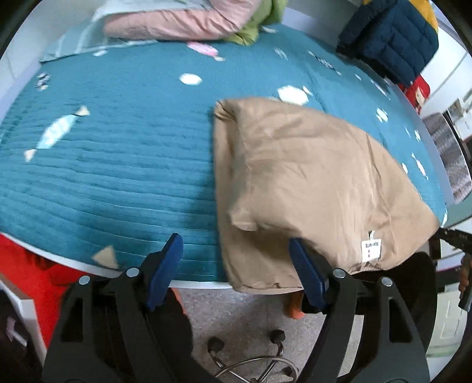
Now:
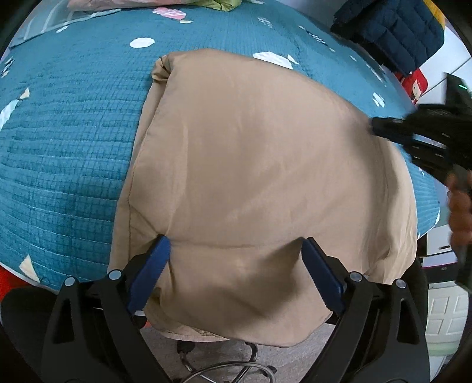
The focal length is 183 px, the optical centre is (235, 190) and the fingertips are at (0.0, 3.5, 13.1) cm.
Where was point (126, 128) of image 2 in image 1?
[202, 151]
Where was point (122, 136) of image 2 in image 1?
[200, 157]
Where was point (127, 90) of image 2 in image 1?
[193, 121]
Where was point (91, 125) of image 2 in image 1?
[170, 146]
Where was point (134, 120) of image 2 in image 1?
[208, 146]
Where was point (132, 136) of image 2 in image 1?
[209, 158]
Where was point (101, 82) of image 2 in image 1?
[166, 111]
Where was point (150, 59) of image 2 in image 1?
[204, 96]
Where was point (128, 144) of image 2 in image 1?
[207, 163]
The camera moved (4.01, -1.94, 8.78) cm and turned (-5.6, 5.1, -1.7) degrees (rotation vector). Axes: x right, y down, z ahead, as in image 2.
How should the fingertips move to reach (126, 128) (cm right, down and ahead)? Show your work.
Match in image 1: (202, 151)
Lens distortion: too large to triangulate
Depth ≈ 14.8 cm
Right of the camera ≈ -10.6 cm
Down from the camera ≈ -6.1 cm
From the fingertips = (right, down, depth) - fingertips = (-10.6, -6.1, 14.8) - (0.0, 3.5, 13.1) = (-10.6, -9.6, 1.7) cm
Would closing now pinch that exact spot? no
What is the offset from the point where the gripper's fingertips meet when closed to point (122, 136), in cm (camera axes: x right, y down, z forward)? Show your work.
Match in image 1: (200, 157)
Lens distortion: too large to triangulate
Depth ≈ 14.5 cm
Right of the camera ≈ -10.8 cm
Down from the camera ≈ -5.1 cm
From the fingertips = (right, down, depth) - fingertips = (-10.8, -5.1, 14.5) - (0.0, 3.5, 13.1) = (-10.8, -8.6, 1.4) cm
Would closing now pinch that exact spot? no
